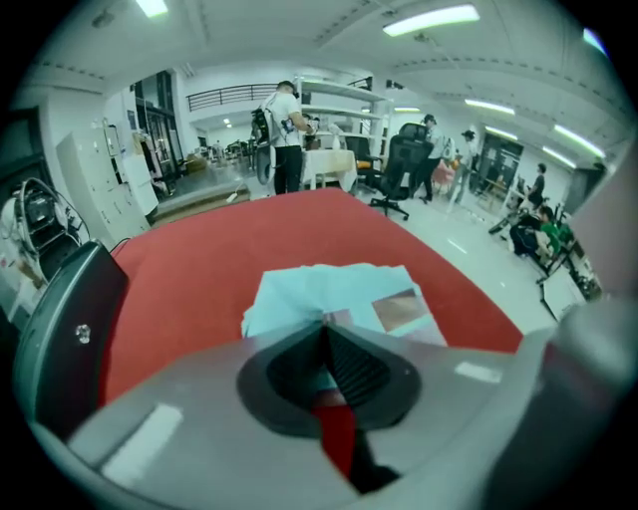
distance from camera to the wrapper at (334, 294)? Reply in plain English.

The camera's distance to the wrapper at (334, 294) comes out to 0.117 metres.

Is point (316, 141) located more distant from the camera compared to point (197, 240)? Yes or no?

Yes.

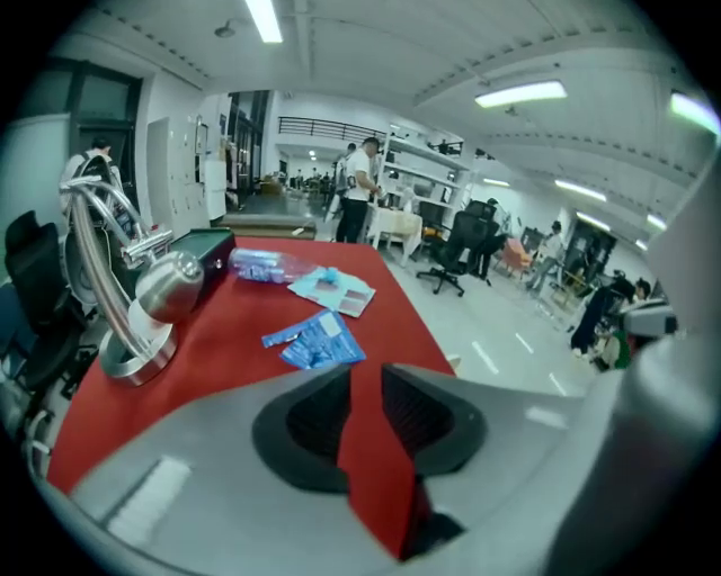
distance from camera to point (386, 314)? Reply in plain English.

The camera's distance to point (386, 314) comes out to 0.330 metres.

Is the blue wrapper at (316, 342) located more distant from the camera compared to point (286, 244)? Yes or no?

No.

